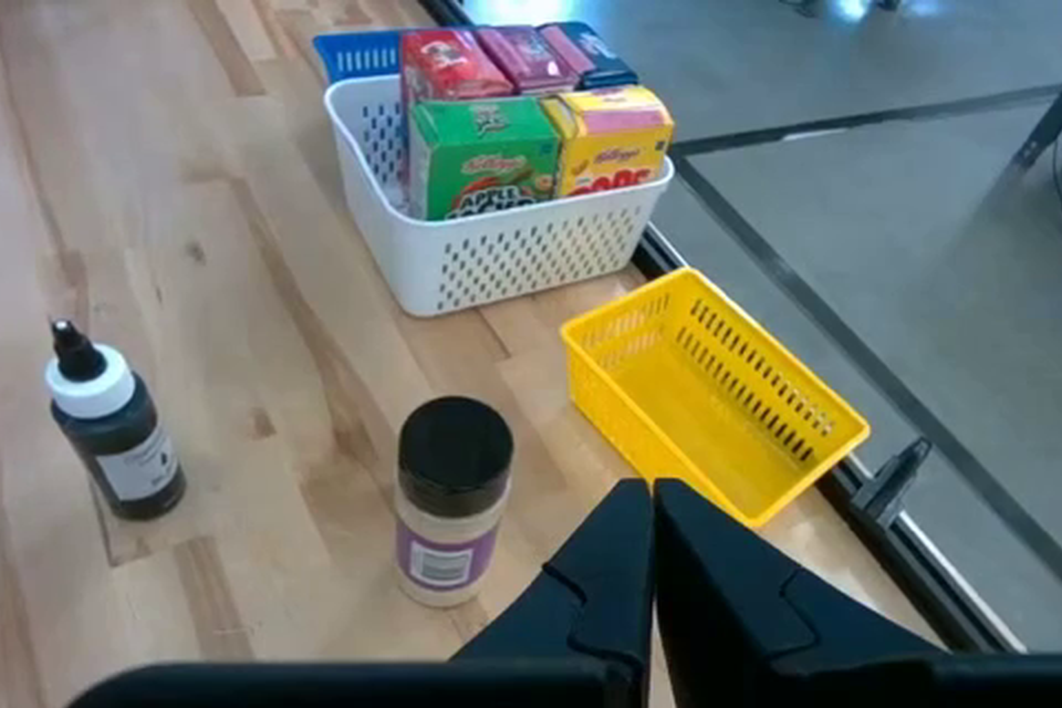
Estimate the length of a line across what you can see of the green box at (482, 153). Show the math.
Actual size ≈ 5.8 cm
Edge pixels: (480, 101), (486, 211)
Size in pixels = √((486 − 480)² + (211 − 101)²) = 110 px
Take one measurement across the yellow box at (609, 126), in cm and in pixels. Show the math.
Actual size ≈ 5.6 cm
Edge pixels: (603, 89), (620, 187)
Size in pixels = √((620 − 603)² + (187 − 89)²) = 99 px
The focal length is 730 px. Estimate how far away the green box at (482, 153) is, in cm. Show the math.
Depth = focal length × actual size / size in pixels = 730 × 5.8 / 110 = 38.5 cm
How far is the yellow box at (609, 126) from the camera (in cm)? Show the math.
Depth = focal length × actual size / size in pixels = 730 × 5.6 / 99 = 41.3 cm
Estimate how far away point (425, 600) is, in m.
0.346
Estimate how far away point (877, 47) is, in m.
3.022
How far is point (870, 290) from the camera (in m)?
1.982
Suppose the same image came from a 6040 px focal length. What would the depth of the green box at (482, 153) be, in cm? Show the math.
Depth = focal length × actual size / size in pixels = 6040 × 5.8 / 110 = 318.5 cm
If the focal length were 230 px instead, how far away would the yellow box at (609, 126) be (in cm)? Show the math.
Depth = focal length × actual size / size in pixels = 230 × 5.6 / 99 = 13.0 cm
